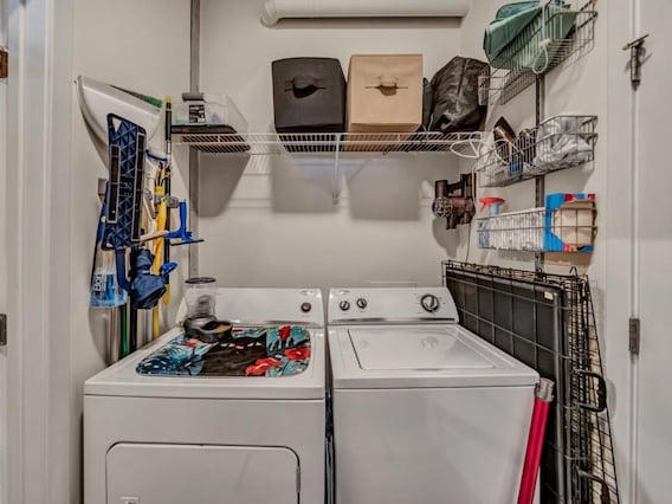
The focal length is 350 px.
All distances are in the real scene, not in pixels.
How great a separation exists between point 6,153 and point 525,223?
1769mm

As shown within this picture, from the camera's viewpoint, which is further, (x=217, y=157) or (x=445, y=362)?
(x=217, y=157)

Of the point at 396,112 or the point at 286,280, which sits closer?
the point at 396,112

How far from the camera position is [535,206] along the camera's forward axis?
4.78ft

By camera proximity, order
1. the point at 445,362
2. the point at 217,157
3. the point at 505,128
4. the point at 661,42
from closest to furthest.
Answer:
the point at 661,42
the point at 445,362
the point at 505,128
the point at 217,157

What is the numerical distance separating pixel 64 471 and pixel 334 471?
0.88 m

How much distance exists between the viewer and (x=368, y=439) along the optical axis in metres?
1.13

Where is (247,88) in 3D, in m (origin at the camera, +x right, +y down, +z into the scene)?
(-0.56, -1.04, 2.17)

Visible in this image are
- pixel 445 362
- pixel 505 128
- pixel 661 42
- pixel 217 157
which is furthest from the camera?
pixel 217 157

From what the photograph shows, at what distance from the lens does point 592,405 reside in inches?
43.8

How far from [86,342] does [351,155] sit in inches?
66.3

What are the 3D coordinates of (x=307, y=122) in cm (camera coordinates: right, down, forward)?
(-15, -66, 176)

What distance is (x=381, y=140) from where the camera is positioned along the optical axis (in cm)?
191

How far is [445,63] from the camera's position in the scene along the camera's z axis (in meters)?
2.20

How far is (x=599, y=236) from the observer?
115cm

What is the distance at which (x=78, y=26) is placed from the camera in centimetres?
114

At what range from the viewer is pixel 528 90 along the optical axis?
152 cm

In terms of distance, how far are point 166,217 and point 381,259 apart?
1.27m

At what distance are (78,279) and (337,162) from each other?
1433 mm

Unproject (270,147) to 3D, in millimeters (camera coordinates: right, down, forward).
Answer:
(-413, -652, 2138)

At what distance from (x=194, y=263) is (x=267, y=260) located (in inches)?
17.9

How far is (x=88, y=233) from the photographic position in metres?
1.21

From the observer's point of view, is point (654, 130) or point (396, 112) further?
point (396, 112)
